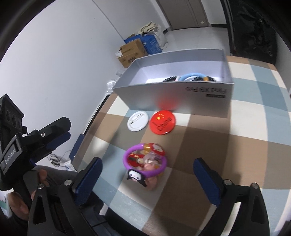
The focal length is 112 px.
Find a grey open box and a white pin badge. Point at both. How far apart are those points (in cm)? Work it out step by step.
Grey open box: at (154, 98), depth ≈ 16.3 cm
White pin badge: at (137, 121), depth ≈ 19.9 cm
Gap across the image ≈ 4.3 cm
Depth gap = 19.9 - 16.3 = 3.6 cm
Straight-line distance = √(gap across the image² + depth gap²) = √(4.3² + 3.6²) = 5.6 cm
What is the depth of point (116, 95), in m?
0.281
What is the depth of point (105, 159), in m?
0.189
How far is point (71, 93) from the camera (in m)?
0.762
